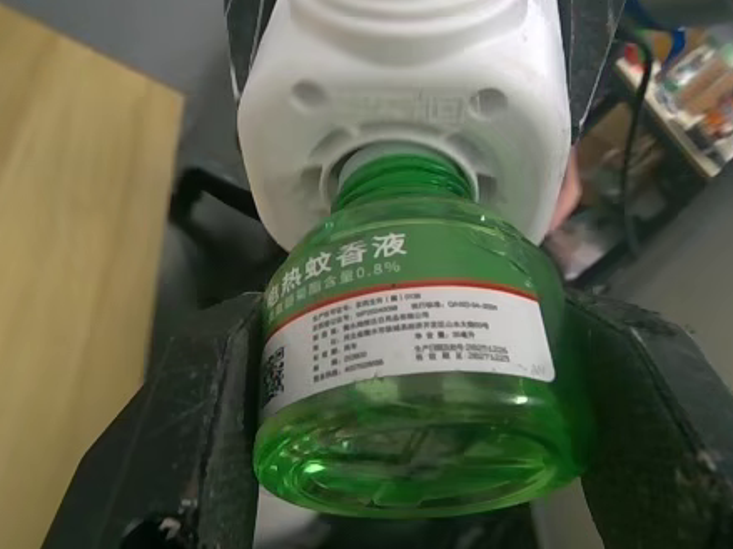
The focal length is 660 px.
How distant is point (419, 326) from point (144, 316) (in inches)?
13.87

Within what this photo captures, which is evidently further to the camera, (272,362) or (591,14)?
(591,14)

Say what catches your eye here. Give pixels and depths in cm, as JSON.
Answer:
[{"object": "green liquid bottle", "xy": [411, 357], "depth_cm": 6.7}]

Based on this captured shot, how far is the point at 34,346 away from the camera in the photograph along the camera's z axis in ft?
1.12

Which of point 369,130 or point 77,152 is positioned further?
point 77,152

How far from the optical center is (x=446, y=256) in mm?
74

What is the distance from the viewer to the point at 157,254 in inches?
16.96

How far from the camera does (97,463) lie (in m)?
0.06

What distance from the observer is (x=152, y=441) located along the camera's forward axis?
0.205ft

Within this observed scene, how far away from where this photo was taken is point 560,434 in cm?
7.3

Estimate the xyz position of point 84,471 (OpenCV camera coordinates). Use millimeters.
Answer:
(-26, 18, 62)

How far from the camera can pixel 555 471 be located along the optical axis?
0.08m

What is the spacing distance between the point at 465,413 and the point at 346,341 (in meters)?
0.01

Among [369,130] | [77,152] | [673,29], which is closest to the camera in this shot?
[369,130]

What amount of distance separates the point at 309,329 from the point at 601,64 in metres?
0.07

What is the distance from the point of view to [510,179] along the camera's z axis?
103 mm

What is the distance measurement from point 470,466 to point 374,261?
0.03 m

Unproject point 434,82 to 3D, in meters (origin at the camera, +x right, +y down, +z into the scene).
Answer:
(0.009, -0.026, 0.088)
